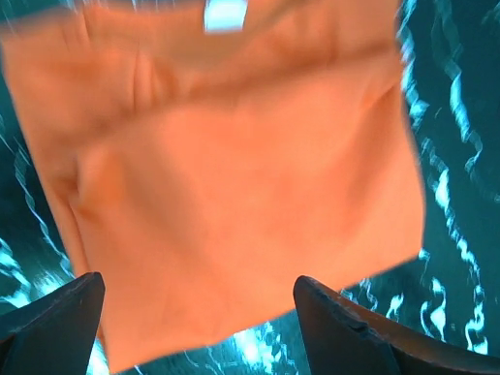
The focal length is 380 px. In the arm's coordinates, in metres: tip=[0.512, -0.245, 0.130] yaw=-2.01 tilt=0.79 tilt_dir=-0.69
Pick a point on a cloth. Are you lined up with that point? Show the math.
Cloth: pixel (215, 168)
Going straight down, the gripper lands at: (166, 253)
Offset right in the image ≈ 0.029 m
Offset up in the image ≈ 0.051 m
Image right, in the arm's axes = (cos(yaw), sin(yaw)) = (cos(-2.01), sin(-2.01)) = (-0.425, -0.905)
Image up, in the arm's axes = (-sin(yaw), cos(yaw)) = (0.905, -0.425)
Move = offset right * image right + offset up * image up = 0.029 * (-0.425, -0.905) + 0.051 * (0.905, -0.425) = (0.034, -0.048) m
New position = tip + move = (0.512, -0.245) + (0.034, -0.048) = (0.546, -0.293) m
Distance to move = sqrt(0.034^2 + (-0.048)^2) = 0.059 m
Lined up (within 0.02 m)? 0.059 >= 0.02, so no
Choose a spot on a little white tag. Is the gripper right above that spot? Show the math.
Little white tag: pixel (224, 14)
Going straight down, the gripper lands at: (166, 253)
Offset right in the image ≈ 0.039 m
Offset up in the image ≈ 0.148 m
Image right, in the arm's axes = (cos(yaw), sin(yaw)) = (cos(-2.01), sin(-2.01)) = (-0.425, -0.905)
Image up, in the arm's axes = (-sin(yaw), cos(yaw)) = (0.905, -0.425)
Move = offset right * image right + offset up * image up = 0.039 * (-0.425, -0.905) + 0.148 * (0.905, -0.425) = (0.117, -0.098) m
New position = tip + move = (0.512, -0.245) + (0.117, -0.098) = (0.629, -0.343) m
Distance to move = sqrt(0.117^2 + (-0.098)^2) = 0.153 m
Lined up (within 0.02 m)? 0.153 >= 0.02, so no
